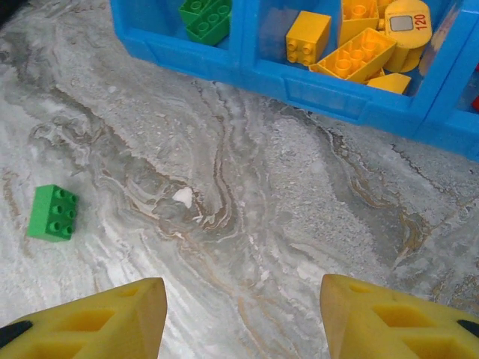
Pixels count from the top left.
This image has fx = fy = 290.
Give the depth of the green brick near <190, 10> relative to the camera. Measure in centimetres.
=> approx. 35.7 cm
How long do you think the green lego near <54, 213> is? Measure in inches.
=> approx. 2.0 in
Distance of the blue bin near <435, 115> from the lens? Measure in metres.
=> approx. 0.203 m
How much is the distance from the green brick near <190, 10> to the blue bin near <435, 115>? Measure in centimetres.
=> approx. 30.0 cm
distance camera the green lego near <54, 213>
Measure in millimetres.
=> approx. 268 mm
